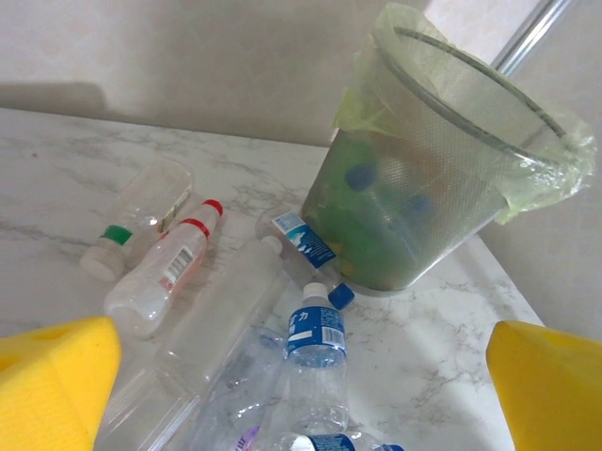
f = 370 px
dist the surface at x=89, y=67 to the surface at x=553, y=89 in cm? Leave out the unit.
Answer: 80.6
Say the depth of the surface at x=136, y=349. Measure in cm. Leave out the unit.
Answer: 36.2
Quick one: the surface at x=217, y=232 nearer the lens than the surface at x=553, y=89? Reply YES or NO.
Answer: YES
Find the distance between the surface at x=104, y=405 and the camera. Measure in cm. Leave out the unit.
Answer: 8.9
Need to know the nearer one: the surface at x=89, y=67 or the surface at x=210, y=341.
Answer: surface at x=210, y=341
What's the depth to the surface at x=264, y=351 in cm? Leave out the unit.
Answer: 40.9
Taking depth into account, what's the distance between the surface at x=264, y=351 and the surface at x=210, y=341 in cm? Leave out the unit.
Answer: 8.2
